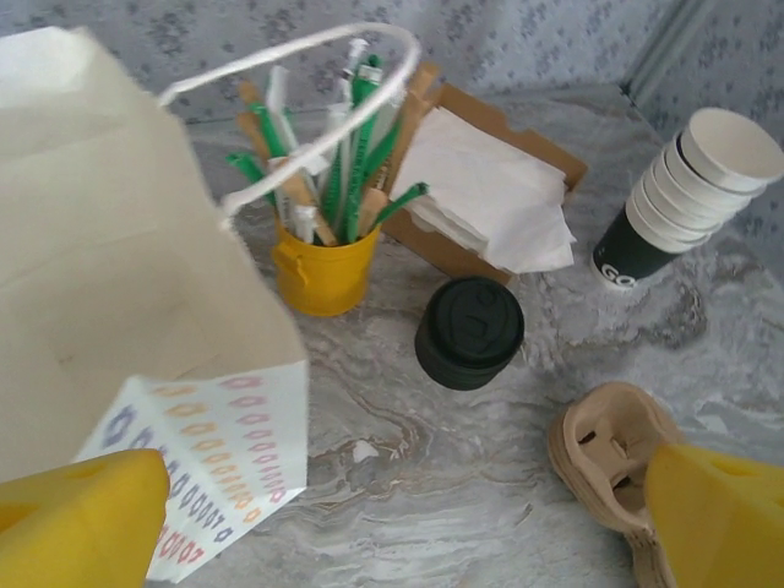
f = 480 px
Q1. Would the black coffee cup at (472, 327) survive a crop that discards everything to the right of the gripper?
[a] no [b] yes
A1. [a] no

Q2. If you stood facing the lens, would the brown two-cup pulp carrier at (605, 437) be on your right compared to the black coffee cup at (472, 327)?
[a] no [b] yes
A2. [a] no

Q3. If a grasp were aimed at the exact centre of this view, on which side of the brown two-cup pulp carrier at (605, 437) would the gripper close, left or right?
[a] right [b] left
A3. [b] left

